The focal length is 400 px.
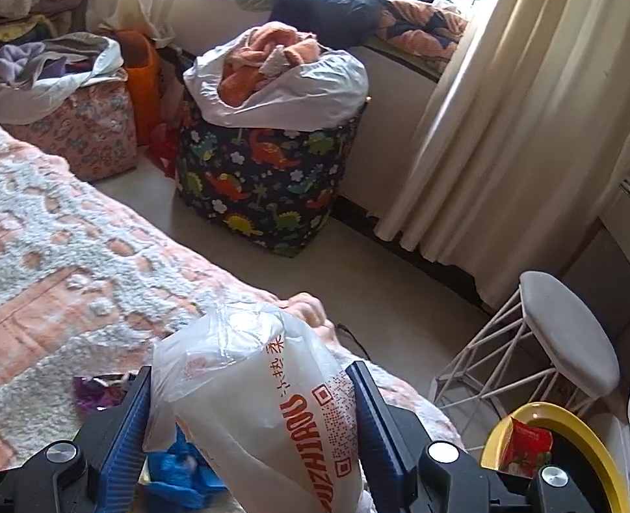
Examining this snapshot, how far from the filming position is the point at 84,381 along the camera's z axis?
0.206 m

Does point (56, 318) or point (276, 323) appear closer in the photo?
point (276, 323)

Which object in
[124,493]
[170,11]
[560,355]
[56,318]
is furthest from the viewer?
[170,11]

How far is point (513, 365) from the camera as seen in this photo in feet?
4.163

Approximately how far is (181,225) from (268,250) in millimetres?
279

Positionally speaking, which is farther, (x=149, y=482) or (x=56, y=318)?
(x=56, y=318)

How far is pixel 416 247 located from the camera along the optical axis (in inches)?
55.19

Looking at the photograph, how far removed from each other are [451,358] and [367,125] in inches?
32.11

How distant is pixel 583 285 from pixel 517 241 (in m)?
0.348

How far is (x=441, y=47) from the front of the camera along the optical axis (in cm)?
113.9

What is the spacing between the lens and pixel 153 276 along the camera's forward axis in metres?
0.298

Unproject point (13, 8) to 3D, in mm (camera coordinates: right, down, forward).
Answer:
(-992, -911, 903)

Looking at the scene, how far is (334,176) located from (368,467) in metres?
1.115

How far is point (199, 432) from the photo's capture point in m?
0.087

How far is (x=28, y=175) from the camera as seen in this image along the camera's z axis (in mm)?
330

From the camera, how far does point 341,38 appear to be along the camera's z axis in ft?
3.854

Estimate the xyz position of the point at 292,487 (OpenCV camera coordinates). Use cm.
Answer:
(-0.4, 5.7, 8.8)

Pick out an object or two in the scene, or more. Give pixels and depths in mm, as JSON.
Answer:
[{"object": "tied white plastic bag", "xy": [300, 452], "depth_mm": 89}]
